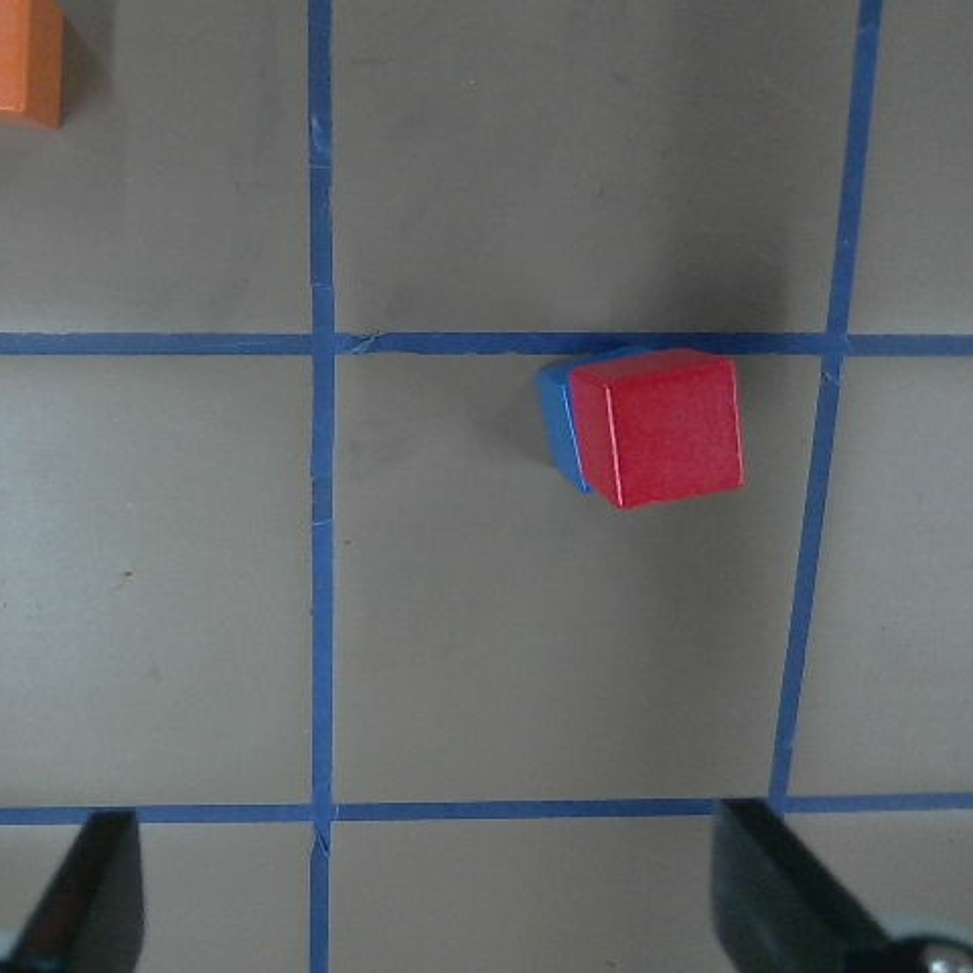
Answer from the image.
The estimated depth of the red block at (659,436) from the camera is 34.6 centimeters.
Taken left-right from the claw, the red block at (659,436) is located 10.1 centimeters right.
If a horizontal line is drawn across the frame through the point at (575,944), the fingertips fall above it.
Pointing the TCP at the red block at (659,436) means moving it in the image up.
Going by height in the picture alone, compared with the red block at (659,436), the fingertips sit lower.
